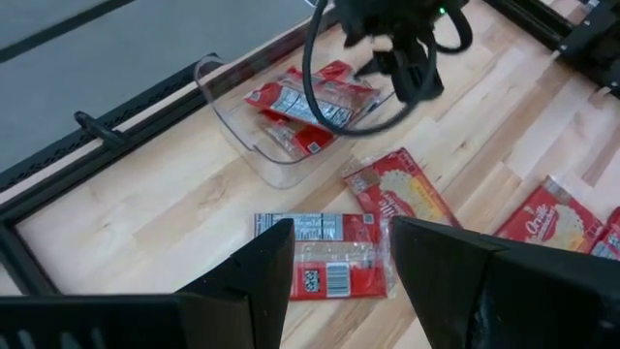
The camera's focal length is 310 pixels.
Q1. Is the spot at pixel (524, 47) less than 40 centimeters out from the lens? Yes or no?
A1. No

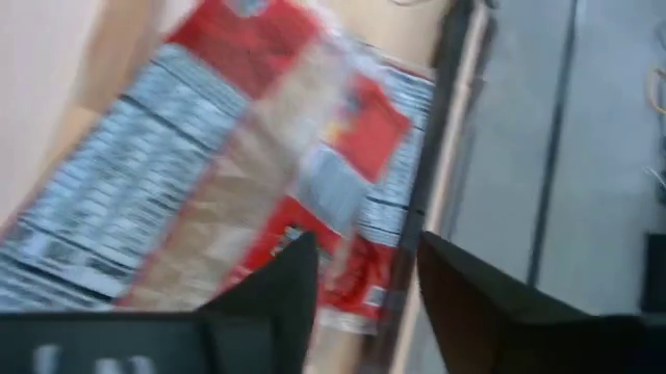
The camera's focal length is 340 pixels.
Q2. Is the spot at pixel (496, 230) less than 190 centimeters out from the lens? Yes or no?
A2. Yes

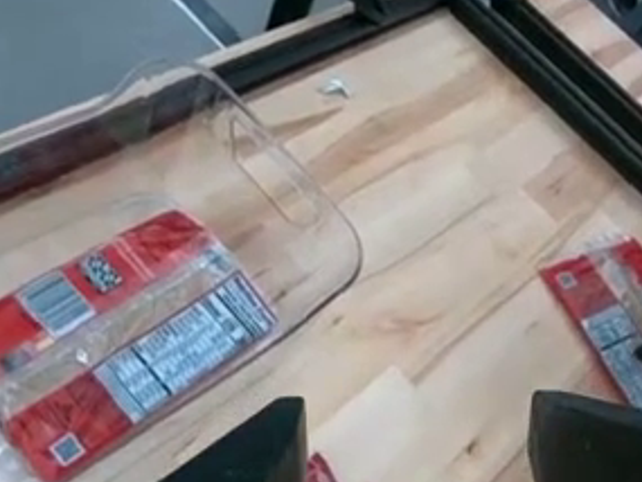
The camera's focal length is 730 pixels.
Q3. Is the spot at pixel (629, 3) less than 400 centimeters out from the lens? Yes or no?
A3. Yes

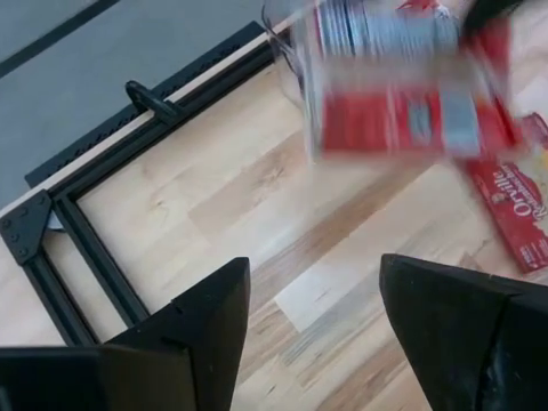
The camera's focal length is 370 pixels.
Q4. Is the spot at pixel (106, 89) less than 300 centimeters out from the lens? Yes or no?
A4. Yes

